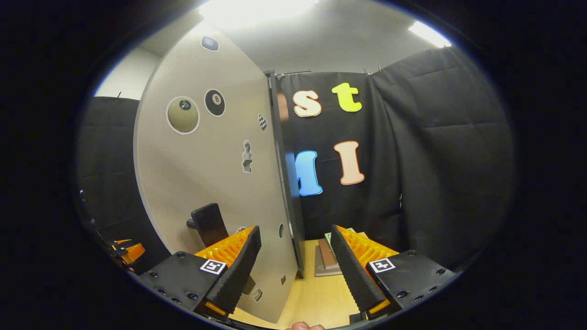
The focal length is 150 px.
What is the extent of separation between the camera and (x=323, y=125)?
1.391ft

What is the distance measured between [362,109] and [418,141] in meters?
0.224

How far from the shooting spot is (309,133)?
0.422 m

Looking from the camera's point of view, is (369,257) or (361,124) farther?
(361,124)

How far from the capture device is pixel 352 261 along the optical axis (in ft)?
0.243

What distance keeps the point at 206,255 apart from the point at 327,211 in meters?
0.403

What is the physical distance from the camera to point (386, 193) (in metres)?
0.381

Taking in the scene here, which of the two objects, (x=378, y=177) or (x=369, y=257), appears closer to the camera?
(x=369, y=257)

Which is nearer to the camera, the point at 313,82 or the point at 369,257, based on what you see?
the point at 369,257

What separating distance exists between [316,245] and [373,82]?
64.0cm

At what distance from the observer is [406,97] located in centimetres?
28.2

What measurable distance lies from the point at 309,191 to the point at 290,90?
0.372m

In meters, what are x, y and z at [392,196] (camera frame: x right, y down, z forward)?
(0.300, 0.096, 0.365)

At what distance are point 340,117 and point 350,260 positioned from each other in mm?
444

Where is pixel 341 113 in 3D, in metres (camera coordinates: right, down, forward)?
(0.152, -0.199, 0.422)

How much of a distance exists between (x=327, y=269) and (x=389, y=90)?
59.2 cm

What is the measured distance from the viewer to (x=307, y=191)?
41.6cm

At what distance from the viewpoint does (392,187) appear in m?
0.367

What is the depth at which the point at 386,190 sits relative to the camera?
38.1 centimetres

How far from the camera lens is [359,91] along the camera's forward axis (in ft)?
1.362

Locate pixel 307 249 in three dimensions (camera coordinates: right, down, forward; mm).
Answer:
(35, 248, 342)
